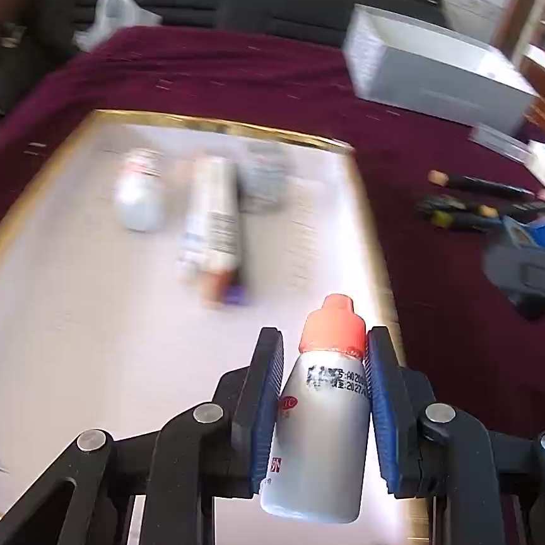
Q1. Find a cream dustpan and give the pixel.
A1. No cream dustpan in view.

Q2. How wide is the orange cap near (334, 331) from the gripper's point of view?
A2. 18 mm.

